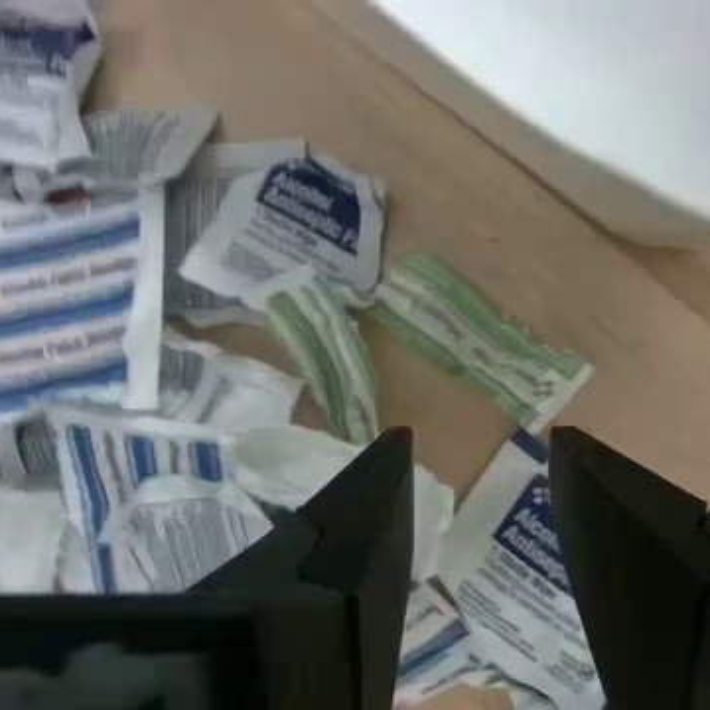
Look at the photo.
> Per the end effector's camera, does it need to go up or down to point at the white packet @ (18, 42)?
up
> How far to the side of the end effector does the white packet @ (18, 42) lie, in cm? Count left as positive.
12.6
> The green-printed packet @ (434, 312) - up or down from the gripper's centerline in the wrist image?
up
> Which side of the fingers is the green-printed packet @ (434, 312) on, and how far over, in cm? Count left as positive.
1.1
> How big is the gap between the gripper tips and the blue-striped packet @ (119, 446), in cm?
9.5
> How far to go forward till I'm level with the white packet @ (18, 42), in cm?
9.8
